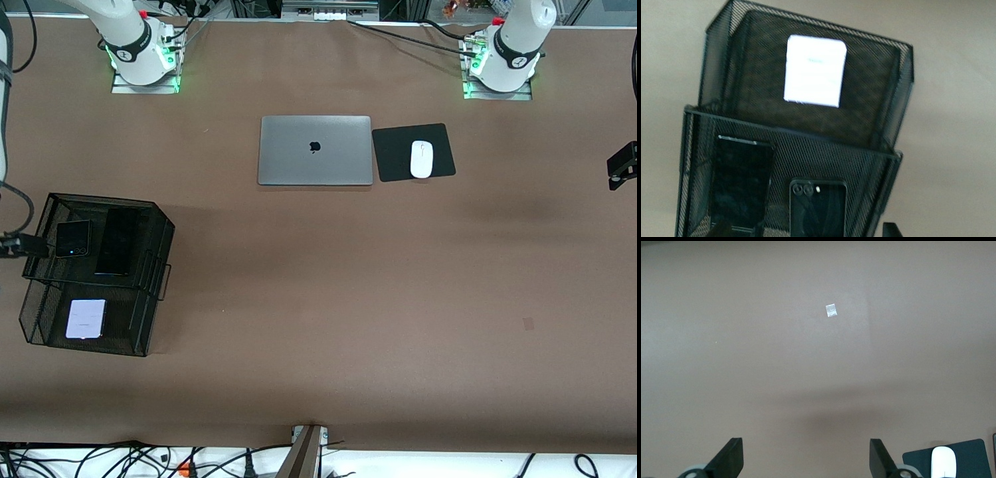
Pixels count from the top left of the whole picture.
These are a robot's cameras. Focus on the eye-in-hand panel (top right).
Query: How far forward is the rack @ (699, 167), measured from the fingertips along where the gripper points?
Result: roughly 7.2 inches
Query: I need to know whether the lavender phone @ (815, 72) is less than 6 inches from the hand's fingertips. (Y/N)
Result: N
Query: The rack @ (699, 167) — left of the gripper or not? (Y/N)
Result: Y
